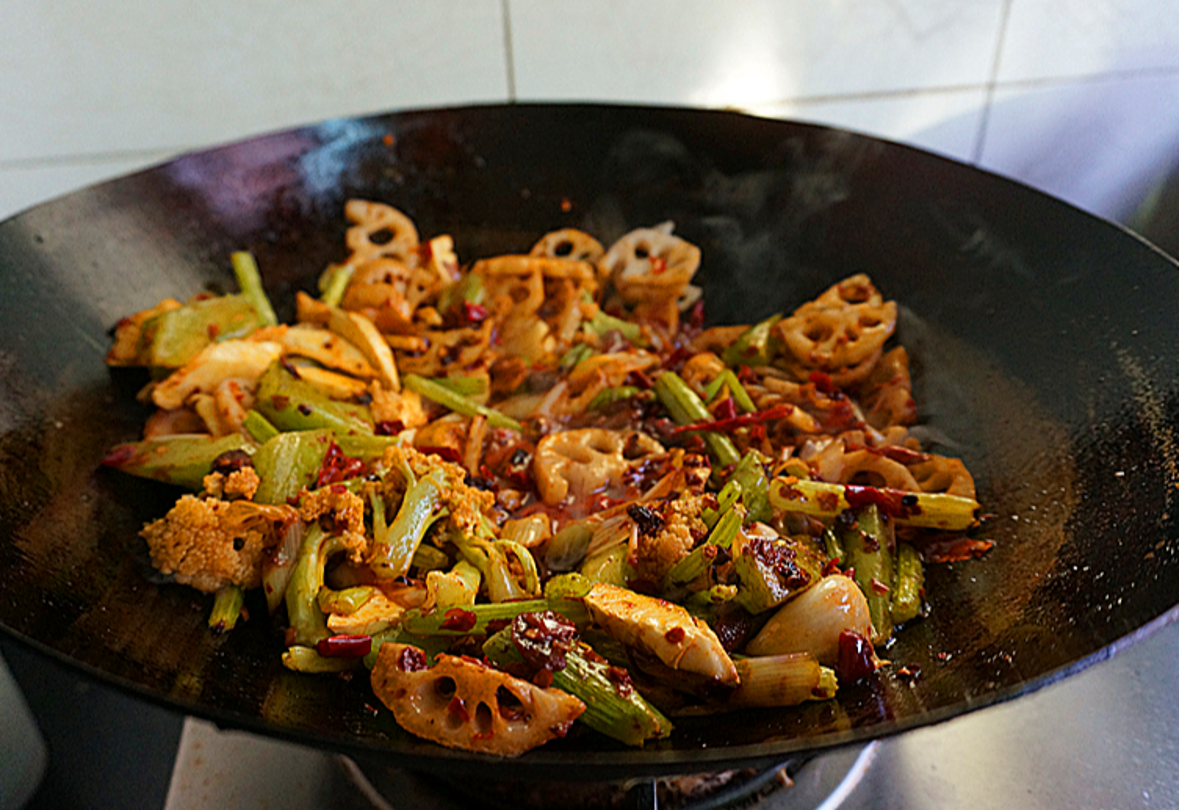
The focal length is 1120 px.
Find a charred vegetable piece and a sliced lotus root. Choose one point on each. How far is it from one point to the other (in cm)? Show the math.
Charred vegetable piece: at (594, 691), depth ~ 29.4 cm
Sliced lotus root: at (470, 702), depth ~ 28.8 cm
Difference across the image ~ 3.2 cm
Depth difference = 29.4 - 28.8 = 0.6 cm
Total distance = sqrt(difference across the image**2 + depth difference**2) = sqrt(3.2**2 + 0.6**2) = 3.3 cm
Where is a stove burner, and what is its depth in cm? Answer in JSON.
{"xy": [623, 795], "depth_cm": 35.5}
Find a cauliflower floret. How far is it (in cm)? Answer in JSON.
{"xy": [215, 541], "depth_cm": 34.8}
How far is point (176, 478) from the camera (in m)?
0.387
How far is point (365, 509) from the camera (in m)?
0.369
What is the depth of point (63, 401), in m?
0.397
